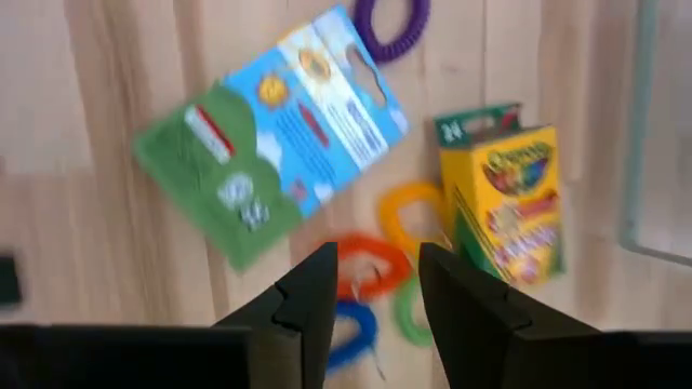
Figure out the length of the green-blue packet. About 113 millimeters.
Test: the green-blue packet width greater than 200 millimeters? No.
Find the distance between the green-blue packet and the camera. About 158 millimeters.
